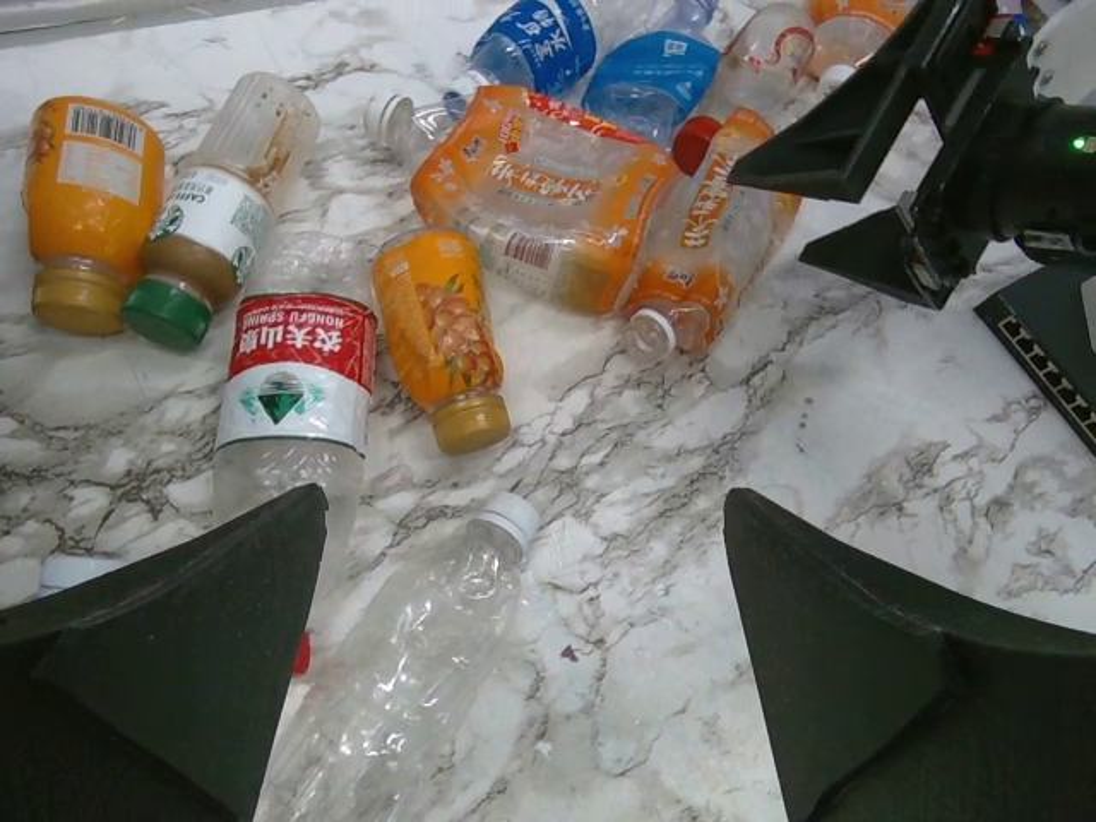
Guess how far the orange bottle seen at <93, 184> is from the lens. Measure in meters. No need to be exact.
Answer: 0.34 meters
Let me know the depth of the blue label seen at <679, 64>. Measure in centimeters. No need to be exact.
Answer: 47 centimeters
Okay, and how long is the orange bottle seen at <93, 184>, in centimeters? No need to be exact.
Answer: 12 centimeters
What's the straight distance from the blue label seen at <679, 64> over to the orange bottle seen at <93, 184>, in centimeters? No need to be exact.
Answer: 37 centimeters
